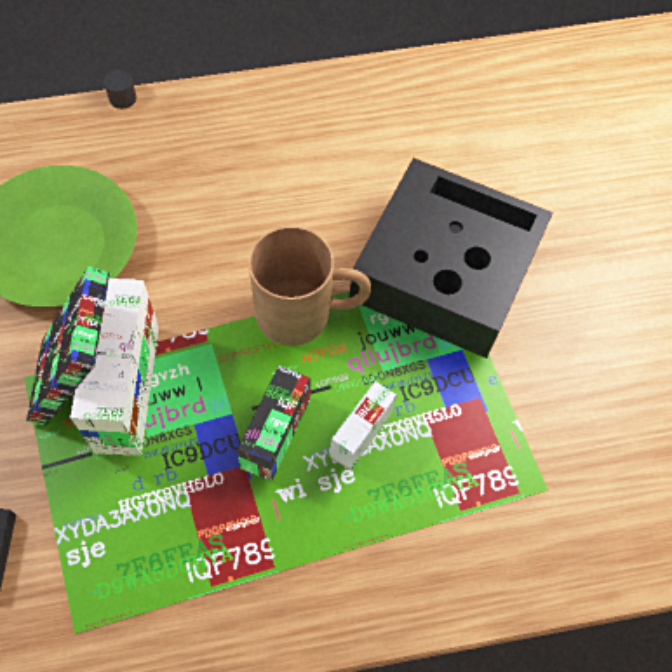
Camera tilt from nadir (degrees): 27°
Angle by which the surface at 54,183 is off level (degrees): 30°
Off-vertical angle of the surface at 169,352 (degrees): 90°
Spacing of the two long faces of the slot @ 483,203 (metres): 0.021 m
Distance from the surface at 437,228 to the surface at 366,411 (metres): 0.191 m
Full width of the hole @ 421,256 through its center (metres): 0.014 m
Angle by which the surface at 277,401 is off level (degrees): 0°
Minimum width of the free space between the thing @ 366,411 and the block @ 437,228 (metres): 0.087 m
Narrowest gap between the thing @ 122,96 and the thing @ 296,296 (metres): 0.269 m
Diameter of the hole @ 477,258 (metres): 0.025 m
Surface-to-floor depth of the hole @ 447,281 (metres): 0.035 m
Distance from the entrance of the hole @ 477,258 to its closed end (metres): 0.032 m
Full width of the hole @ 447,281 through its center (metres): 0.026 m
